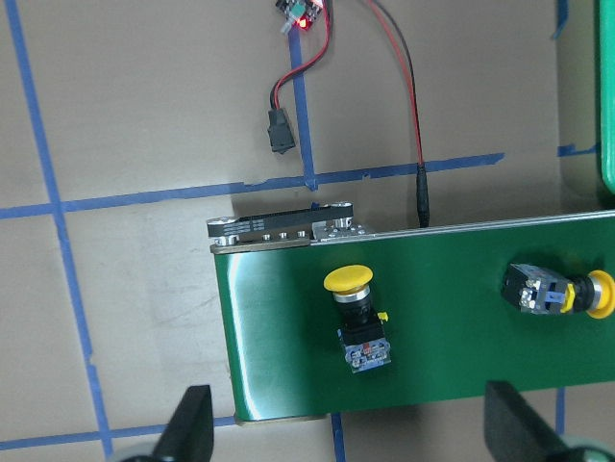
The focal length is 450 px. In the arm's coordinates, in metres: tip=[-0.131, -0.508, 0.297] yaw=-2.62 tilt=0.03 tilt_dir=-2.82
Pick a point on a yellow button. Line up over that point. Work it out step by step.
Yellow button: pixel (347, 278)
Going straight down, the gripper lands at: (319, 273)
Error right in the image ~ 0.021 m
Error up in the image ~ -0.003 m
Image right, in the arm's axes = (cos(yaw), sin(yaw)) = (cos(-2.62), sin(-2.62)) = (-0.867, -0.498)
Image up, in the arm's axes = (-sin(yaw), cos(yaw)) = (0.498, -0.867)
Move = error right * image right + error up * image up = 0.021 * (-0.867, -0.498) + (-0.003) * (0.498, -0.867) = (-0.020, -0.008) m
Goal = tip + move = (-0.131, -0.508) + (-0.020, -0.008) = (-0.151, -0.516) m
Length of the move = sqrt((-0.020)**2 + (-0.008)**2) = 0.022 m
Lined up already (within 0.02 m)? 0.022 >= 0.02, so no
